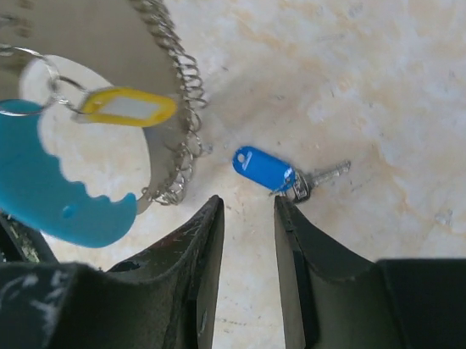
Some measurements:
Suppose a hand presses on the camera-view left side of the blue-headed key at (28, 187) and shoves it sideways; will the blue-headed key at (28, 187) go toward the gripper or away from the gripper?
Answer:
Toward the gripper
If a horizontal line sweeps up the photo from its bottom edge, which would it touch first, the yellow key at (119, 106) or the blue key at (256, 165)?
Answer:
The blue key
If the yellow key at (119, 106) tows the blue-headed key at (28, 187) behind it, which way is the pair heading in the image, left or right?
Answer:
Right
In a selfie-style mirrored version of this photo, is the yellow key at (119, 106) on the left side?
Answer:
No
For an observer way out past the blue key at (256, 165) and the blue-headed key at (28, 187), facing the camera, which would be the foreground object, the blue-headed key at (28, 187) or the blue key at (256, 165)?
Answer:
The blue key
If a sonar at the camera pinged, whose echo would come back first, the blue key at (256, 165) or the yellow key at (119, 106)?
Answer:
The yellow key
